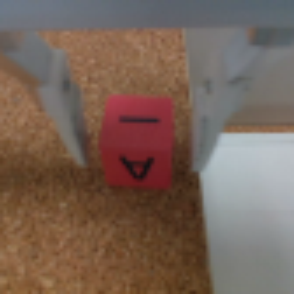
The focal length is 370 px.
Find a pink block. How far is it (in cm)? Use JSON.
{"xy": [134, 145], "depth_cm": 17.0}
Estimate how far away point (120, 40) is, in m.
0.276
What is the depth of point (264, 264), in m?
0.296
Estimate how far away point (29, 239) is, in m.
0.180
